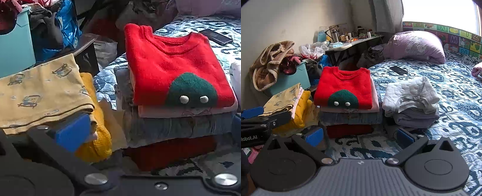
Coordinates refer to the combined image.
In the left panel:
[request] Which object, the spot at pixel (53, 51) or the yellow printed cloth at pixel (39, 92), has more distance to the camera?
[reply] spot at pixel (53, 51)
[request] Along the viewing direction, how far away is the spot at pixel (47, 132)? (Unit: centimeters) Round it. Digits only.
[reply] 10
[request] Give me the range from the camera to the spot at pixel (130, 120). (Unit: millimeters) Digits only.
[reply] 365
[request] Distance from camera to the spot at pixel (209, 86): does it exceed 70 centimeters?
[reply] no
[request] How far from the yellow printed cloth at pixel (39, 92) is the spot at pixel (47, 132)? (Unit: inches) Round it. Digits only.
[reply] 9
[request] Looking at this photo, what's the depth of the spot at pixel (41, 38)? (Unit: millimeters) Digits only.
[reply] 1031
